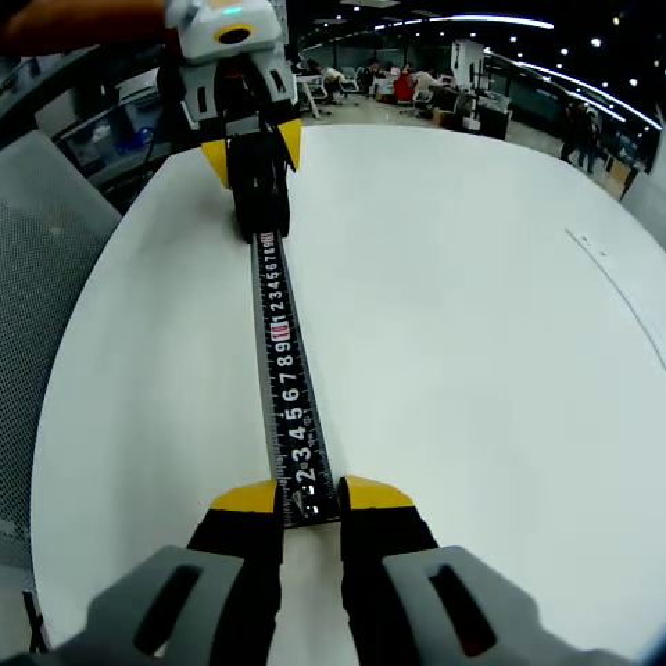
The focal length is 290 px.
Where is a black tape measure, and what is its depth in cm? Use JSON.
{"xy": [301, 464], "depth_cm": 12.1}
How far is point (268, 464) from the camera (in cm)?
13.4
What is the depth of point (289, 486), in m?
0.114
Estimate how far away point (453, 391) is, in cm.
15.1
